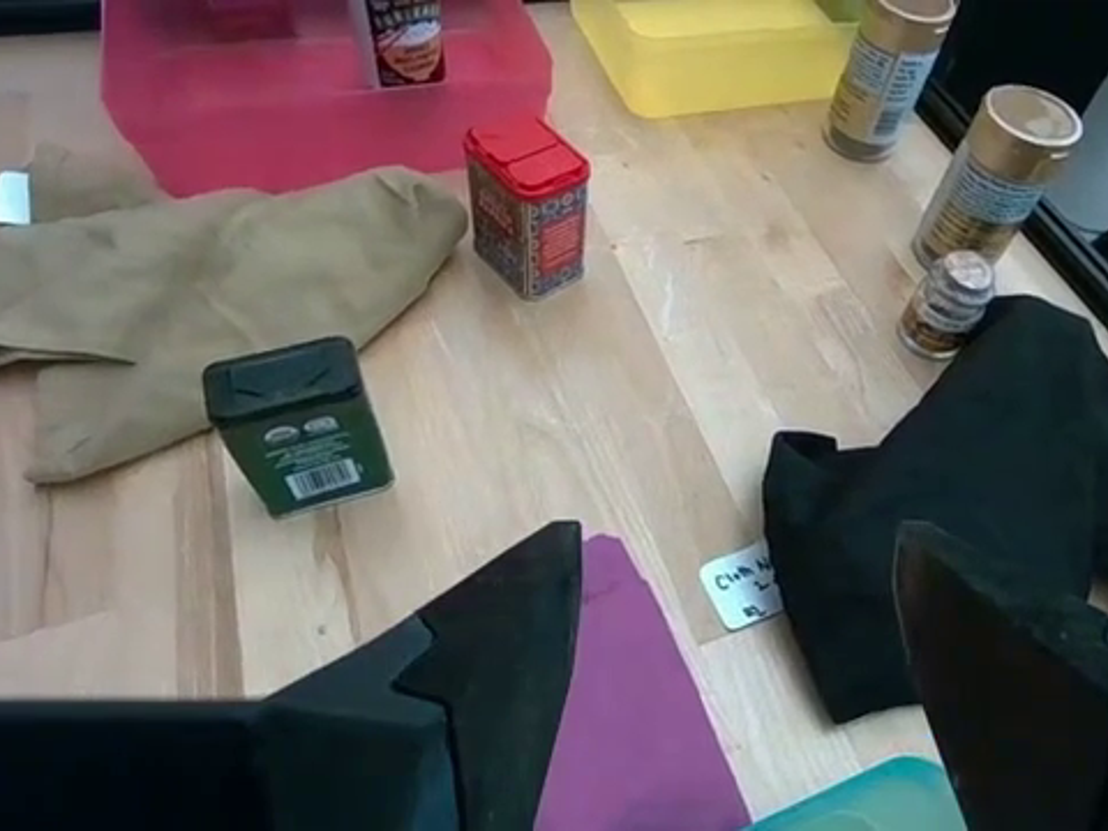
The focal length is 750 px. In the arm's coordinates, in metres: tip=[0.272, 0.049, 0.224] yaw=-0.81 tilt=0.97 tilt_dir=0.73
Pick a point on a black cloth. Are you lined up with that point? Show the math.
Black cloth: at (1028, 460)
Spot straight below the gripper: (664, 786)
Error right in the picture ≈ 0.184 m
Error up in the picture ≈ 0.154 m
Picture right, in the arm's axes = (cos(yaw), sin(yaw)) = (cos(-0.81), sin(-0.81)) = (0.689, -0.724)
Picture up, in the arm's axes = (-sin(yaw), cos(yaw)) = (0.724, 0.689)
Move = error right * picture right + error up * picture up = 0.184 * (0.689, -0.724) + 0.154 * (0.724, 0.689) = (0.238, -0.027) m
Goal = tip + move = (0.272, 0.049) + (0.238, -0.027) = (0.510, 0.022) m
Length of the move = sqrt(0.238^2 + (-0.027)^2) = 0.240 m
Lined up (within 0.02 m)? 0.240 >= 0.02, so no
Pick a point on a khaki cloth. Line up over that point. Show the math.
Khaki cloth: at (146, 285)
Spot straight below the gripper: (664, 786)
Error right in the picture ≈ -0.274 m
Error up in the picture ≈ 0.231 m
Picture right, in the arm's axes = (cos(yaw), sin(yaw)) = (cos(-0.81), sin(-0.81)) = (0.689, -0.724)
Picture up, in the arm's axes = (-sin(yaw), cos(yaw)) = (0.724, 0.689)
Move = error right * picture right + error up * picture up = -0.274 * (0.689, -0.724) + 0.231 * (0.724, 0.689) = (-0.022, 0.358) m
Goal = tip + move = (0.272, 0.049) + (-0.022, 0.358) = (0.250, 0.407) m
Length of the move = sqrt((-0.022)^2 + 0.358^2) = 0.359 m
Lined up before moving (within 0.02 m)? 0.359 >= 0.02, so no
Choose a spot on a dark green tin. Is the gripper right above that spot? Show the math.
Dark green tin: at (289, 414)
Spot straight below the gripper: (664, 786)
Error right in the picture ≈ -0.154 m
Error up in the picture ≈ 0.124 m
Picture right, in the arm's axes = (cos(yaw), sin(yaw)) = (cos(-0.81), sin(-0.81)) = (0.689, -0.724)
Picture up, in the arm's axes = (-sin(yaw), cos(yaw)) = (0.724, 0.689)
Move = error right * picture right + error up * picture up = -0.154 * (0.689, -0.724) + 0.124 * (0.724, 0.689) = (-0.016, 0.197) m
Goal = tip + move = (0.272, 0.049) + (-0.016, 0.197) = (0.256, 0.246) m
Length of the move = sqrt((-0.016)^2 + 0.197^2) = 0.198 m
Lined up (within 0.02 m)? 0.198 >= 0.02, so no
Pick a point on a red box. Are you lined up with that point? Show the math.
Red box: at (527, 165)
Spot straight below the gripper: (664, 786)
Error right in the picture ≈ -0.078 m
Error up in the picture ≈ 0.287 m
Picture right, in the arm's axes = (cos(yaw), sin(yaw)) = (cos(-0.81), sin(-0.81)) = (0.689, -0.724)
Picture up, in the arm's axes = (-sin(yaw), cos(yaw)) = (0.724, 0.689)
Move = error right * picture right + error up * picture up = -0.078 * (0.689, -0.724) + 0.287 * (0.724, 0.689) = (0.154, 0.254) m
Goal = tip + move = (0.272, 0.049) + (0.154, 0.254) = (0.426, 0.303) m
Length of the move = sqrt(0.154^2 + 0.254^2) = 0.297 m
Lined up (within 0.02 m)? 0.297 >= 0.02, so no
